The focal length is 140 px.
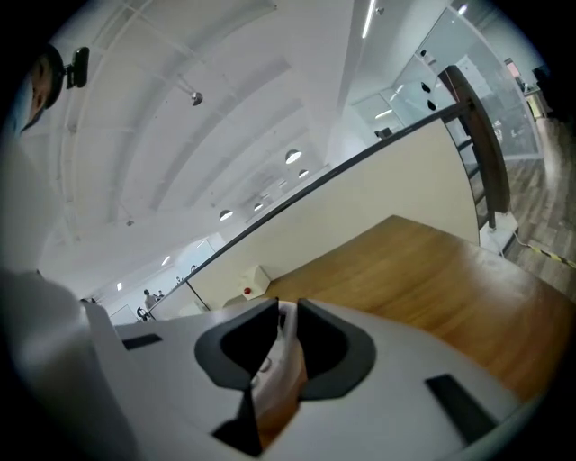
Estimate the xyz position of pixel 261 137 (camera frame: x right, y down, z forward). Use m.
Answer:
(-0.801, -2.677, 3.449)

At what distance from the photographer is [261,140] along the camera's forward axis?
353.2 cm

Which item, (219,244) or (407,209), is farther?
(219,244)

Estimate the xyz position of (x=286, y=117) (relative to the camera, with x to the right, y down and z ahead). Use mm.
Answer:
(-71, -3171, 3195)

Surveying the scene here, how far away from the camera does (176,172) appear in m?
2.89

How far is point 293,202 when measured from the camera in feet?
1.77

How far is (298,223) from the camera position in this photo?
0.56 m

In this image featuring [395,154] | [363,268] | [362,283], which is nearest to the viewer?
[362,283]

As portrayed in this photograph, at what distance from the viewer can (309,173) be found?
18.314ft

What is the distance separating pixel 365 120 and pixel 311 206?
3.57 meters

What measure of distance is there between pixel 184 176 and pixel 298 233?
166.99 inches

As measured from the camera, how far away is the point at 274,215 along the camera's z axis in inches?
22.32

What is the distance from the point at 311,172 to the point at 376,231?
5.81m

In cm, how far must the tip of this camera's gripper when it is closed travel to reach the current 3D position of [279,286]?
47.1

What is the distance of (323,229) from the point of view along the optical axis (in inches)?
21.23

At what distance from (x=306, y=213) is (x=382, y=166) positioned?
356 millimetres

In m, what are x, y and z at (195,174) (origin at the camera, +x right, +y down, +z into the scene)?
(-2.724, -1.625, 3.351)

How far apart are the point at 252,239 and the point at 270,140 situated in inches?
164.68

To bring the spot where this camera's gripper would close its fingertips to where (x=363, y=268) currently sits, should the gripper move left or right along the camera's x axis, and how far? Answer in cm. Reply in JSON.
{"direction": "right", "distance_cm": 20.7}

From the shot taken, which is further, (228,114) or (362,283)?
(228,114)

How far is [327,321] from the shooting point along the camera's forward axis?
68 millimetres

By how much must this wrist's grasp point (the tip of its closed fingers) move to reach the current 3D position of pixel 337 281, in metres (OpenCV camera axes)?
(0.143, 0.091, 0.249)

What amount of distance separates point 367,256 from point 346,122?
3.61 metres

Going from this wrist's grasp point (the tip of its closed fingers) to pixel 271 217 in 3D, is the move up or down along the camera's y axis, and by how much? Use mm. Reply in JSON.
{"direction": "up", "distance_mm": 106}

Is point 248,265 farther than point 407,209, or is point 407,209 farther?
point 248,265

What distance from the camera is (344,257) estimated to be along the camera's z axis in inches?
17.61

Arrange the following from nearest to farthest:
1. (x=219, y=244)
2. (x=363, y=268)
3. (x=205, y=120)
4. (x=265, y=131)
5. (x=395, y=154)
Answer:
1. (x=363, y=268)
2. (x=395, y=154)
3. (x=205, y=120)
4. (x=265, y=131)
5. (x=219, y=244)
